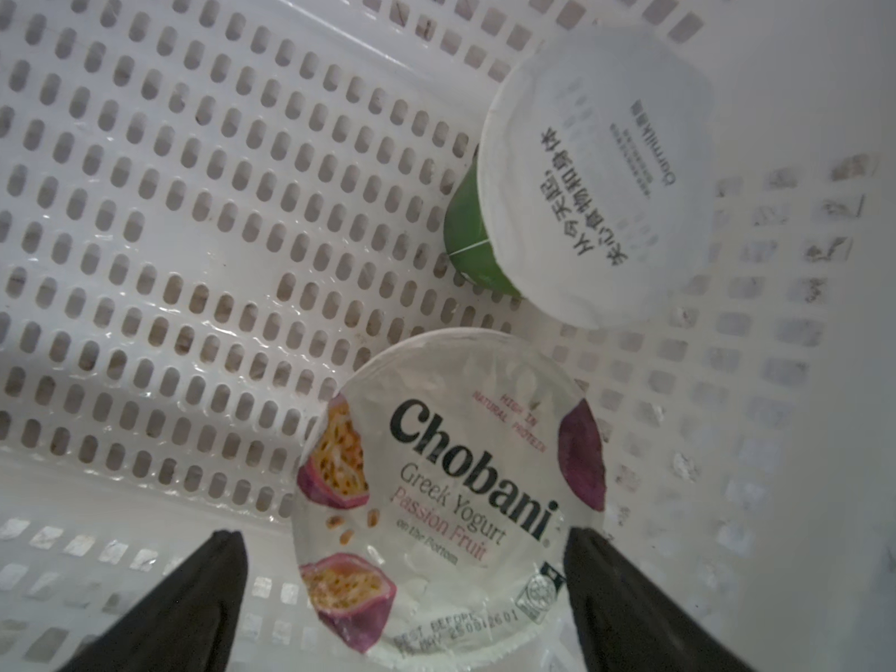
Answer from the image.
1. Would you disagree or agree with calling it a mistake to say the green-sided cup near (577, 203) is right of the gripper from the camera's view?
disagree
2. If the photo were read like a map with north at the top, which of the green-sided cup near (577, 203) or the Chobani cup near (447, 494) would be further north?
the green-sided cup
